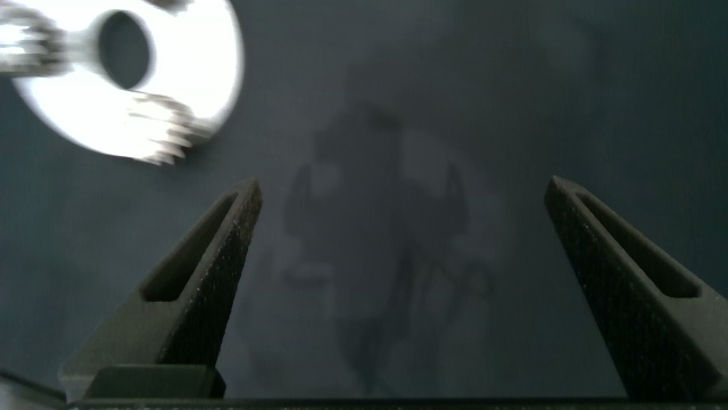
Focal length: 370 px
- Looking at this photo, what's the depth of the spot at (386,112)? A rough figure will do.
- 25 centimeters
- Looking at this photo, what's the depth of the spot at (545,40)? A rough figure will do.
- 25 centimeters
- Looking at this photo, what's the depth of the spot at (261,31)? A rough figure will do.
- 24 centimeters
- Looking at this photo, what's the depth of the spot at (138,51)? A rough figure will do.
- 24 centimeters
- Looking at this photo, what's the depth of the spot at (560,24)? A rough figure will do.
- 24 centimeters
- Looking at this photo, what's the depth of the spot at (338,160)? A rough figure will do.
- 26 centimeters
